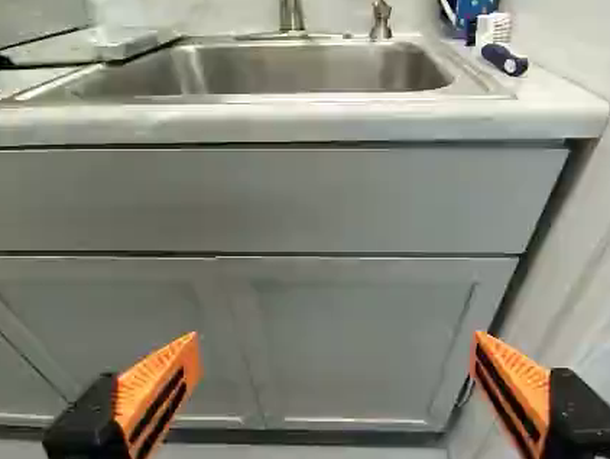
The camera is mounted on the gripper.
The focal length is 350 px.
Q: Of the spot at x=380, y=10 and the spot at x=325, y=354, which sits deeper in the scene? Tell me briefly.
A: The spot at x=380, y=10 is the farther one.
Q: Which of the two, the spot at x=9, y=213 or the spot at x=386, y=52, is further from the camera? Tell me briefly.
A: That would be the spot at x=386, y=52.
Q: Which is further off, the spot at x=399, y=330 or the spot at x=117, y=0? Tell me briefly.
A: The farther one is the spot at x=117, y=0.
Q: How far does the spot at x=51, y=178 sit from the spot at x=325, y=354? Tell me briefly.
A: That's roughly 48.7 cm.
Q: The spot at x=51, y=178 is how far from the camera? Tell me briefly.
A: Looks like 48.5 cm.
